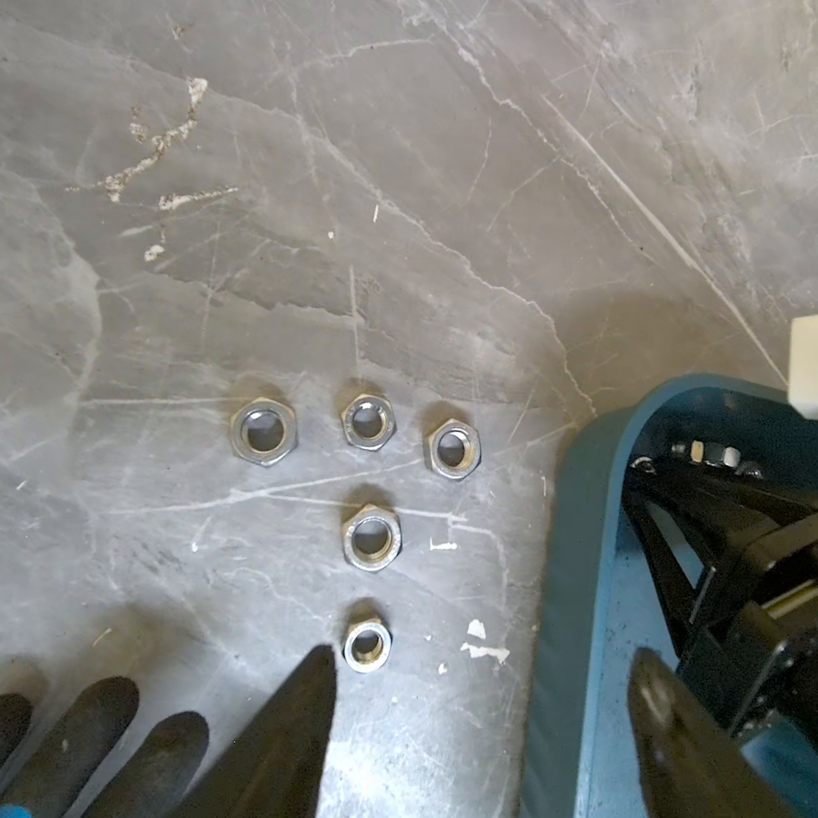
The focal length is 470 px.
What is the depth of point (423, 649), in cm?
20.8
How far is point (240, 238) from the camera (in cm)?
19.7
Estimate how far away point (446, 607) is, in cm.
21.3
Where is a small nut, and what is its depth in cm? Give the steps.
Location: (370, 418)
Edge pixels: (350, 404), (387, 441)
Apparent span = √((387 − 350)² + (441 − 404)²) = 52 px
Actual span ≈ 2.2 cm
Depth = focal length × actual span / apparent span = 470 × 2.2 / 52 = 19.9 cm
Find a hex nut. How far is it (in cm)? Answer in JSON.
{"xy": [366, 652], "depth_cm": 19.8}
